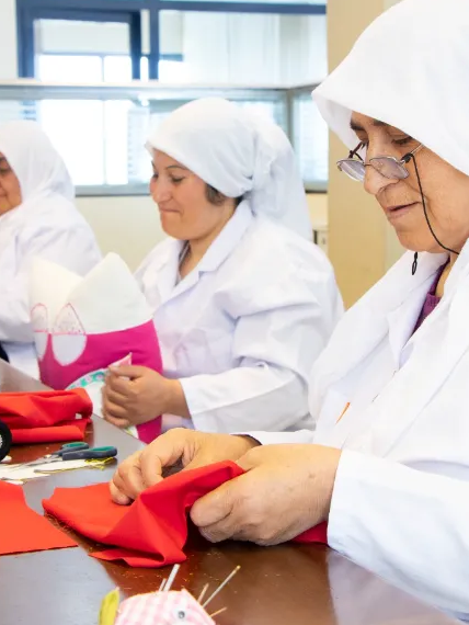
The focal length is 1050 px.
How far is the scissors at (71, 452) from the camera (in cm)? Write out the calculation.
Edges: (26, 462), (116, 456)
Real size across the view ≈ 12.1 cm
Apparent size = √((116 − 26)² + (462 − 456)²) = 90 px
Distance = focal length × real size ÷ apparent size = 1050 × 12.1 ÷ 90 = 141.2 cm
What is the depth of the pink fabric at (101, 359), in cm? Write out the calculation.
Edges: (39, 370), (162, 370)
Real size across the view ≈ 26.3 cm
Apparent size = 162 − 39 = 123 px
Distance = focal length × real size ÷ apparent size = 1050 × 26.3 ÷ 123 = 224.5 cm
